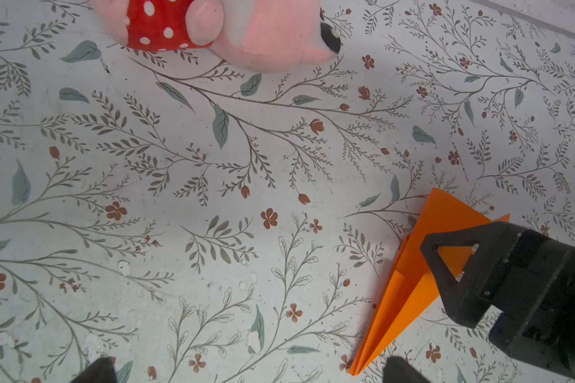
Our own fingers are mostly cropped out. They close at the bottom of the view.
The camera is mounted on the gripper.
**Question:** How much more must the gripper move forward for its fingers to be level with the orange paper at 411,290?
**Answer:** Around 13.4 cm to go.

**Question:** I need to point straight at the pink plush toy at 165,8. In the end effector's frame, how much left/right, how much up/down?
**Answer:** It's 6.0 cm to the left and 12.2 cm up in the gripper's frame.

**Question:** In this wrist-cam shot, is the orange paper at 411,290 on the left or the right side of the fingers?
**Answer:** The answer is right.

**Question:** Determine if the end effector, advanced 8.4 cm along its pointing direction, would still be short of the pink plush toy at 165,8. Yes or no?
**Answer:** Yes

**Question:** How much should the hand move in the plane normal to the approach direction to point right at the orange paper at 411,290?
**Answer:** The alignment correction needed for the orange paper at 411,290 in gripper coordinates is 14.6 cm to the right and 8.3 cm down.

